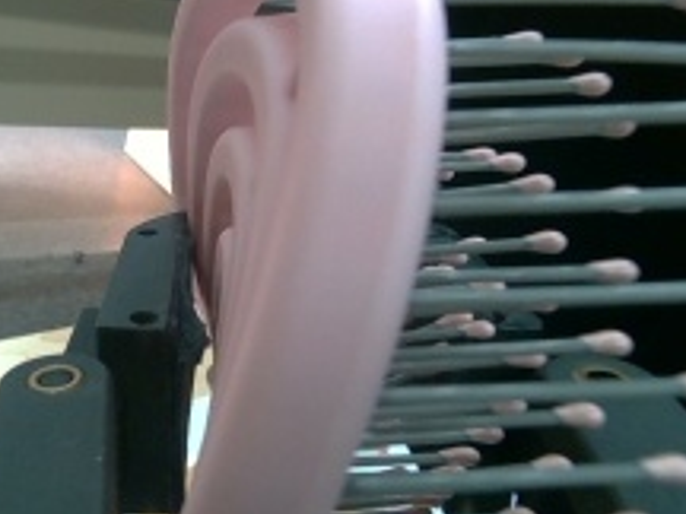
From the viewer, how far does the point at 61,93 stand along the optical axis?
1449mm

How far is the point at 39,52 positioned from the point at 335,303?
1531mm

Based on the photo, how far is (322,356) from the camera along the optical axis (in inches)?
1.92

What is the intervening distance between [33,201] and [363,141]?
192.8 cm

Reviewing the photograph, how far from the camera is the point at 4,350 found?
38.6 cm

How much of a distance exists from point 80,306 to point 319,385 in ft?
5.10

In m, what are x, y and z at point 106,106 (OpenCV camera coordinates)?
(-0.553, -0.356, 1.546)

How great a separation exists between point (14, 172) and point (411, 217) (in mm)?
2067

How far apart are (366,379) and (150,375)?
0.128ft

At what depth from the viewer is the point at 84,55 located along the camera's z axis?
4.734 ft

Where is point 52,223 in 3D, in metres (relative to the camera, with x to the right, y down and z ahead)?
(-0.766, -0.090, 1.720)

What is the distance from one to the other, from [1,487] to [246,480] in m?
0.02

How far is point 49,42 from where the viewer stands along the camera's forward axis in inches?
54.06

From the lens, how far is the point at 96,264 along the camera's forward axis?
5.385 feet

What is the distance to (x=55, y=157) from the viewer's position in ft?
6.73

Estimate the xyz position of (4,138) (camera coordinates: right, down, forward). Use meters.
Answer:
(-1.062, -0.380, 2.021)

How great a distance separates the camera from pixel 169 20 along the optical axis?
1.55 metres

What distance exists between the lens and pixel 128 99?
1577 millimetres
